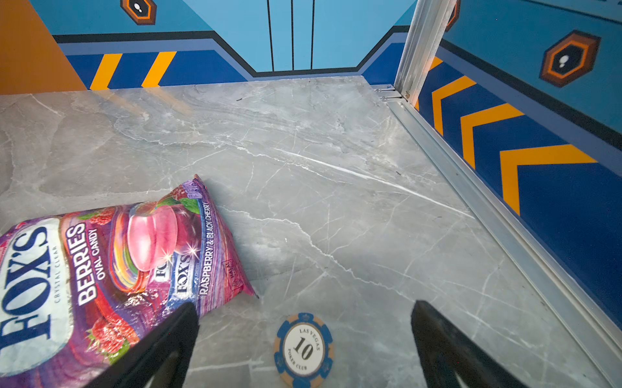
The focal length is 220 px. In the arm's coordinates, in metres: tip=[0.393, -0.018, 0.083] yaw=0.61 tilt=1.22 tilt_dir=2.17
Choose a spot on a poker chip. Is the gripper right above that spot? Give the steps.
Poker chip: pixel (303, 342)
Where the gripper would land: (299, 346)
Error right in the picture ≈ 0.003 m
Error up in the picture ≈ 0.002 m
Picture right, in the arm's axes = (cos(yaw), sin(yaw)) = (cos(0.61), sin(0.61)) = (0.820, 0.573)
Picture up, in the arm's axes = (-sin(yaw), cos(yaw)) = (-0.573, 0.820)
Move = error right · picture right + error up · picture up = 0.003 · (0.820, 0.573) + 0.002 · (-0.573, 0.820) = (0.001, 0.003) m
Target = tip + move = (0.393, -0.018) + (0.001, 0.003) = (0.394, -0.015) m
Distance to move = √(0.001² + 0.003²) = 0.003 m
Lined up (within 0.02 m)? 0.003 < 0.02, so yes
